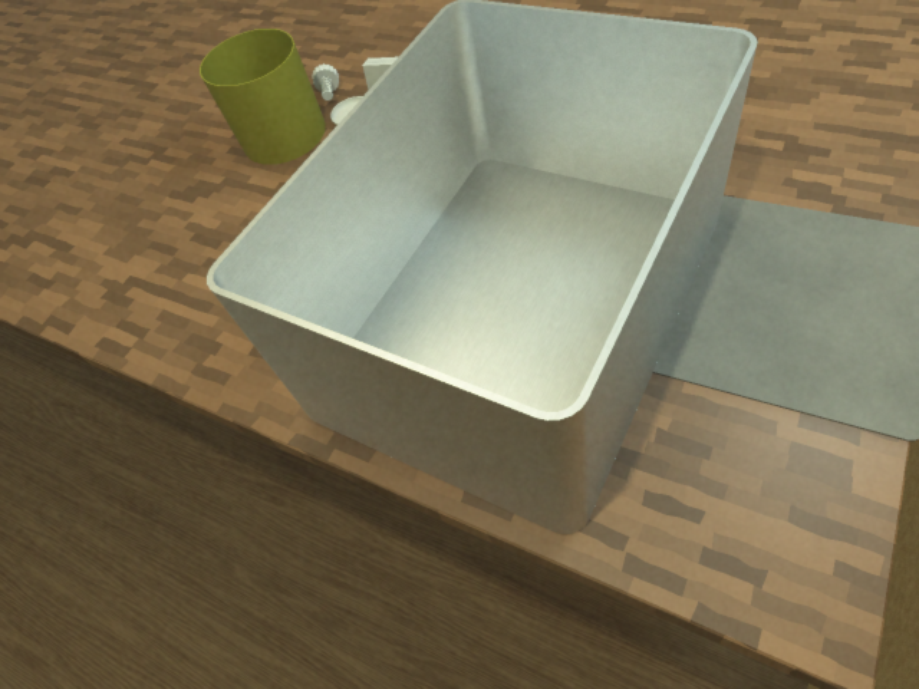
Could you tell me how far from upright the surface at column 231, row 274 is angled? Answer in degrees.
0
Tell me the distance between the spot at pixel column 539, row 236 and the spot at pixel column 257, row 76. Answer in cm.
49.3
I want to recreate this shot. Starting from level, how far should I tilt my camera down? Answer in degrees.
54
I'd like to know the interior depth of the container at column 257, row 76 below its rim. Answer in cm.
11.8
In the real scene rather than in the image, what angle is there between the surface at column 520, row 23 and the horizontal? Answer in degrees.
90
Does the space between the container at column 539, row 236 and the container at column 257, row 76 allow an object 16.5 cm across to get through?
yes
